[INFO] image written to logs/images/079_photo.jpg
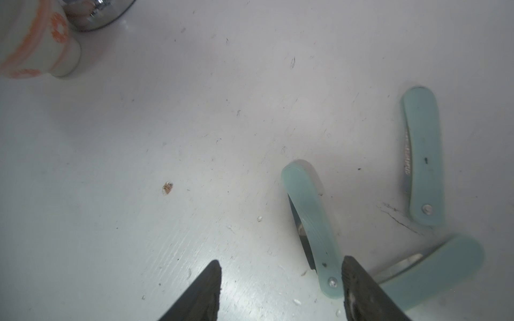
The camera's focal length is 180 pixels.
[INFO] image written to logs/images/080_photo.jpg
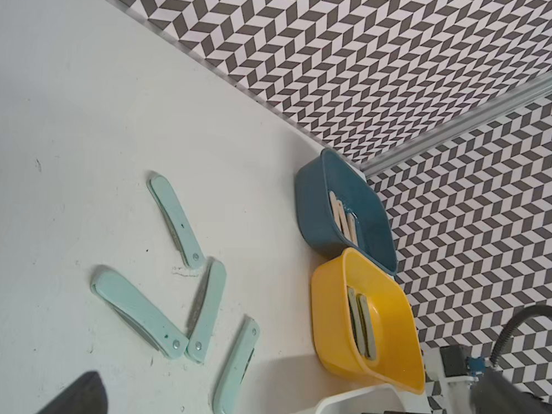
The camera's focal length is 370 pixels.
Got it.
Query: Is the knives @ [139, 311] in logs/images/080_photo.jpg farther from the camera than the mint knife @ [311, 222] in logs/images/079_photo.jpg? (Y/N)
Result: Y
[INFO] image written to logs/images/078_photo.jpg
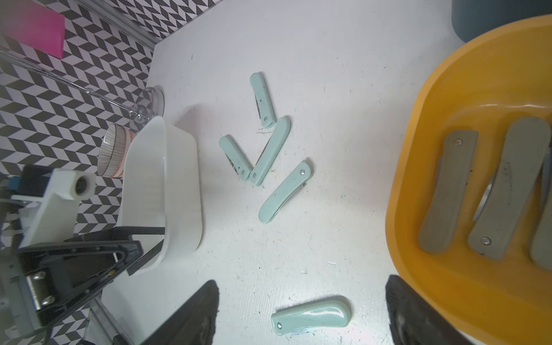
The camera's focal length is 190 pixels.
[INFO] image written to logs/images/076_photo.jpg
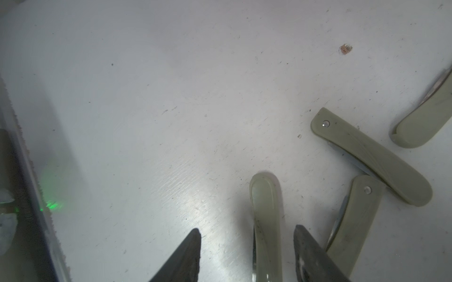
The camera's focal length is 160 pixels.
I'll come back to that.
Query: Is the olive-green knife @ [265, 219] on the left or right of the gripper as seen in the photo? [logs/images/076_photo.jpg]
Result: right
